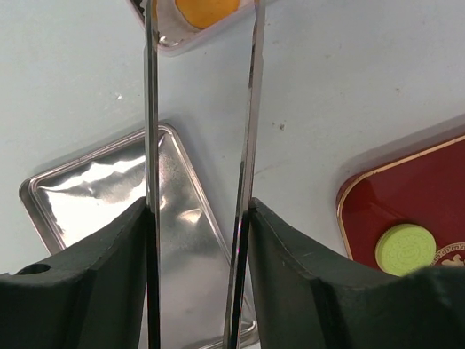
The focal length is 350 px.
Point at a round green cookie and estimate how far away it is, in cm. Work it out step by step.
Position in the image: (405, 249)
Opposite edges: (376, 259), (432, 237)
Apparent size = √((432 - 376)² + (259 - 237)²) = 60 px
True size ≈ 4.5 cm
Depth = focal length × true size / apparent size = 350 × 4.5 / 60 = 26.2 cm
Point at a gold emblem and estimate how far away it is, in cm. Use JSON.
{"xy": [461, 254], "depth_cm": 27.8}
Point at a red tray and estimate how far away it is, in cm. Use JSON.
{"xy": [429, 188], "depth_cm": 26.3}
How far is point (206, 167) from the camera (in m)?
0.253
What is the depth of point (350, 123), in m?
0.250
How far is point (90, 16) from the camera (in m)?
0.224
